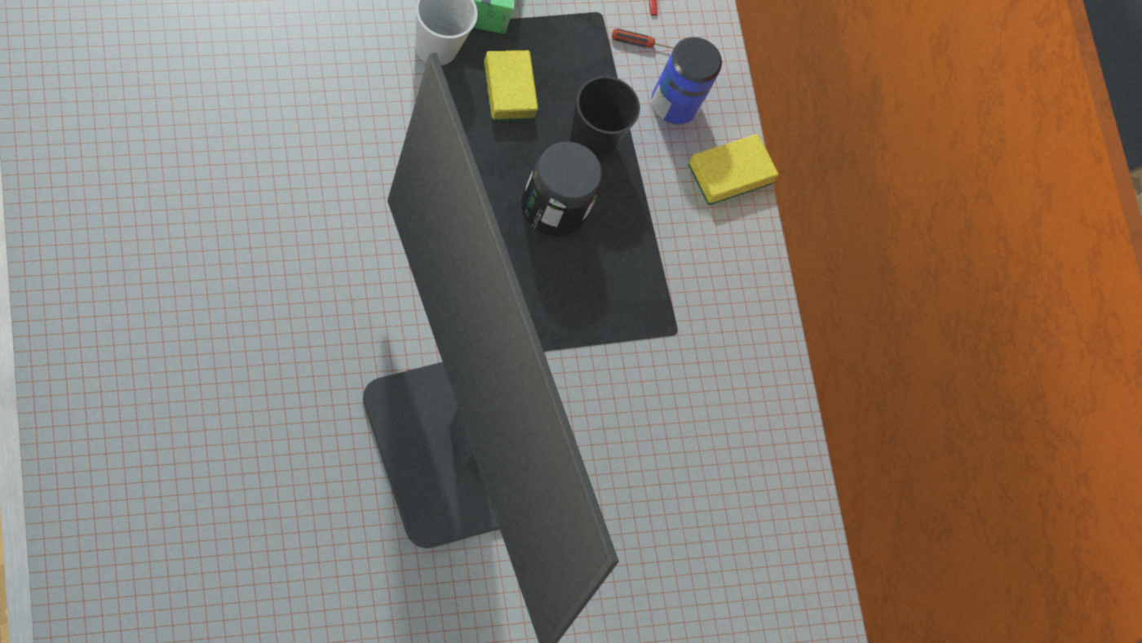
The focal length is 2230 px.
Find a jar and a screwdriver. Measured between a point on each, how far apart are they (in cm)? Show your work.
Jar: at (562, 189), depth ≈ 273.6 cm
Screwdriver: at (635, 38), depth ≈ 295.2 cm
Offset across the image ≈ 23.3 cm
Depth offset = 295.2 - 273.6 = 21.6 cm
Distance = √(offset across the image² + depth offset²) = √(23.3² + 21.6²) = 31.8 cm
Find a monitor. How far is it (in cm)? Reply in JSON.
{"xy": [485, 390], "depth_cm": 246.4}
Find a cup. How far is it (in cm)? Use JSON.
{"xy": [443, 27], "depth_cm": 290.4}
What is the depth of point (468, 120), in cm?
287.1
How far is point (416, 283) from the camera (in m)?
2.644
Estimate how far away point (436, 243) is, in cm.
251.2
